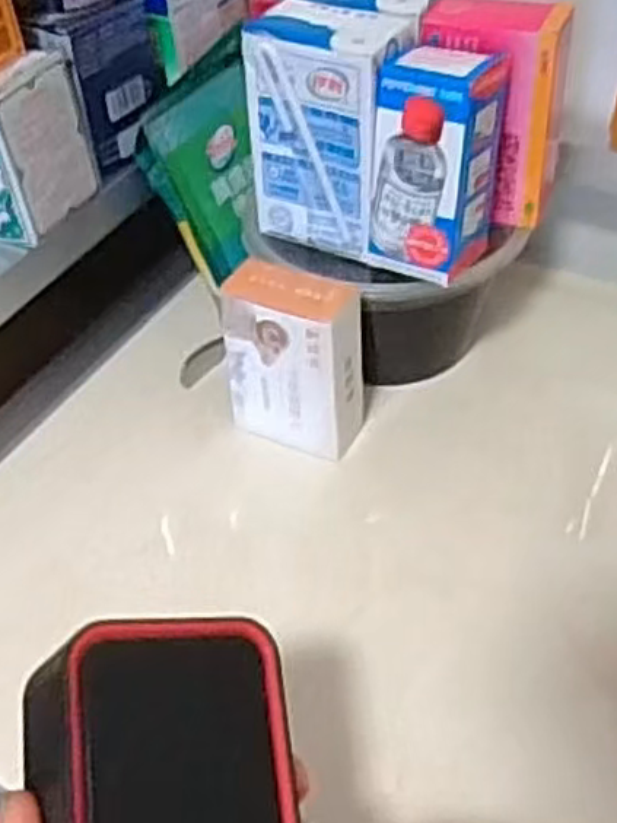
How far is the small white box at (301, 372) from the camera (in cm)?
47.5
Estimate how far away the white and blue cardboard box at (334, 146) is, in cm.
46.8
